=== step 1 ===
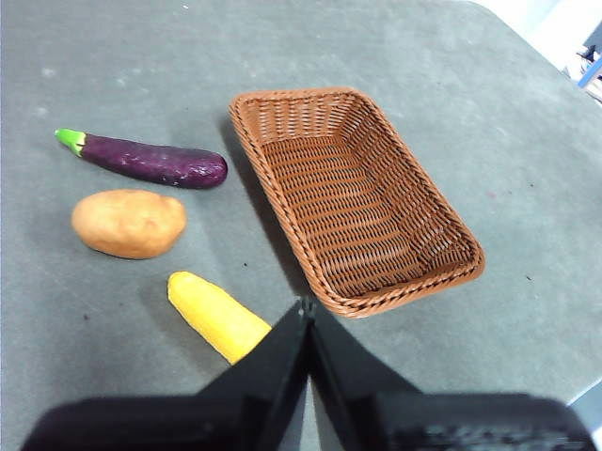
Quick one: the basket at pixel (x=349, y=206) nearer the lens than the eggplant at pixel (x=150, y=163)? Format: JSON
{"estimate": false}
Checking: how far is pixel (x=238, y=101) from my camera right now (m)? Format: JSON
{"estimate_m": 0.480}
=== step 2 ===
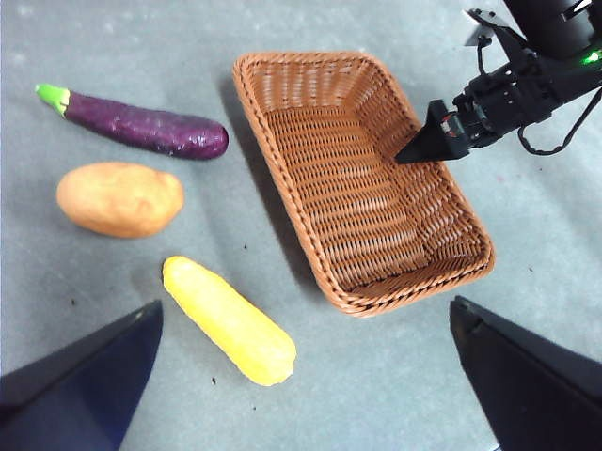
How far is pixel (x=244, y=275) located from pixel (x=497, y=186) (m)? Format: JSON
{"estimate_m": 0.372}
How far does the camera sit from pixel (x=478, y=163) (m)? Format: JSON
{"estimate_m": 0.581}
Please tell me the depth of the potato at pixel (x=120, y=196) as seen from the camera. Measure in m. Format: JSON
{"estimate_m": 0.326}
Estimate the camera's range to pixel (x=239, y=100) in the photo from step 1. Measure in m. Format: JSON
{"estimate_m": 0.484}
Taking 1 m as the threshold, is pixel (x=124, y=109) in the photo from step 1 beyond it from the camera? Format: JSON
{"estimate": false}
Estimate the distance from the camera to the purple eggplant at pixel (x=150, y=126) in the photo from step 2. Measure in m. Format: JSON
{"estimate_m": 0.396}
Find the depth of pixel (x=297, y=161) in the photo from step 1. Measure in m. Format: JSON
{"estimate_m": 0.532}
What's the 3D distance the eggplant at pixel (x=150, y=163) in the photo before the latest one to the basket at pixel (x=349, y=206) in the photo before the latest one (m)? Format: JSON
{"estimate_m": 0.226}
